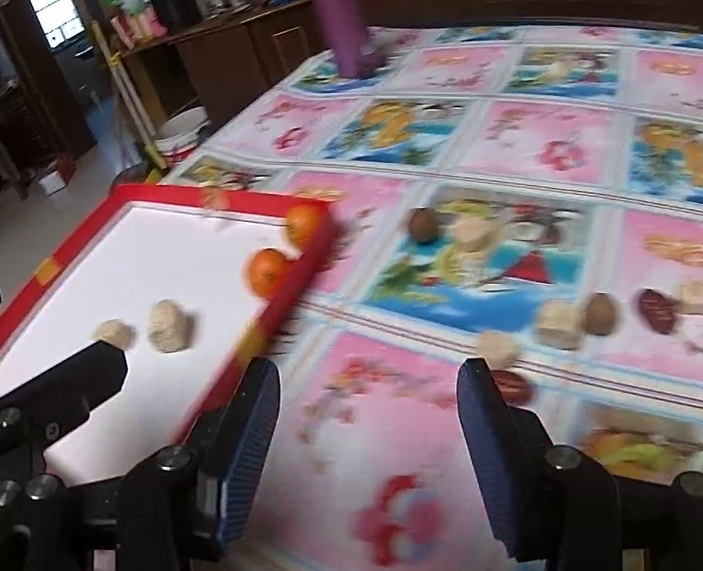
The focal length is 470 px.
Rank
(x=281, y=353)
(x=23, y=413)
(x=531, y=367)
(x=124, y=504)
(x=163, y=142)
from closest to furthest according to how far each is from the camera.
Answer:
1. (x=124, y=504)
2. (x=23, y=413)
3. (x=531, y=367)
4. (x=281, y=353)
5. (x=163, y=142)

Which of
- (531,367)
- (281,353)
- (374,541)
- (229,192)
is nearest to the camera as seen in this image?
(374,541)

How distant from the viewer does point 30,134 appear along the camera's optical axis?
3.098 m

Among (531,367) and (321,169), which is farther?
(321,169)

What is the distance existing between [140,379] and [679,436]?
0.311m

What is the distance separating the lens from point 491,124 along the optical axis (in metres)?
0.393

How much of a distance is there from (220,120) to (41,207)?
1835 mm

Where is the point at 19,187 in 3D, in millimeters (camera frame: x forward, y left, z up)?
(2935, 2638, 707)

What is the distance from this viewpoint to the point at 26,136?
3.139 metres

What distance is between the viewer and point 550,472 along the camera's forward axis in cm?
7.3

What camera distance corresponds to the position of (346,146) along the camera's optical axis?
1.426 feet

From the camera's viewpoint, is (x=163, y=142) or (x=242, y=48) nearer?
(x=242, y=48)

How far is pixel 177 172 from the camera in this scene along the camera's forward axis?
1.563ft

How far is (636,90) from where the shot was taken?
0.374 m

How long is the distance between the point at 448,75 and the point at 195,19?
148.8 cm

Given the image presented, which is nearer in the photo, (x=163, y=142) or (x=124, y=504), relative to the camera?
(x=124, y=504)

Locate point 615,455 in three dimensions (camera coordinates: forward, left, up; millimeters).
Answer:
(176, -118, -80)

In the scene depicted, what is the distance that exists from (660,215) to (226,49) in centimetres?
157.4

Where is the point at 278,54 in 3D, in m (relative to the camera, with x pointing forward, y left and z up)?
(1.440, 0.257, 0.783)

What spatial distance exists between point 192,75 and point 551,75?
1581 millimetres

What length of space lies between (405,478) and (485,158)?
0.858 ft

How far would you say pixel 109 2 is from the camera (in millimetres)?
1535

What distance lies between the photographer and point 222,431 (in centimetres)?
9.0
